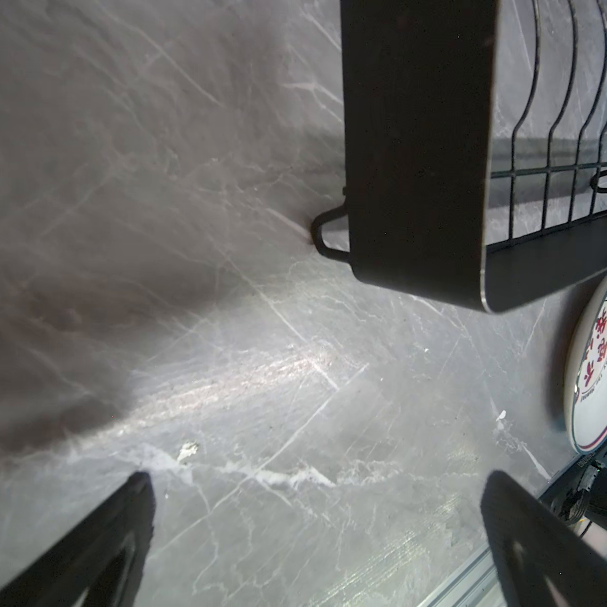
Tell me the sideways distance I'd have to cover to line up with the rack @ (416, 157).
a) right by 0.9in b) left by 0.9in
a)
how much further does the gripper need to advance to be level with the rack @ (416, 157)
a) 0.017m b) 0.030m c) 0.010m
b)
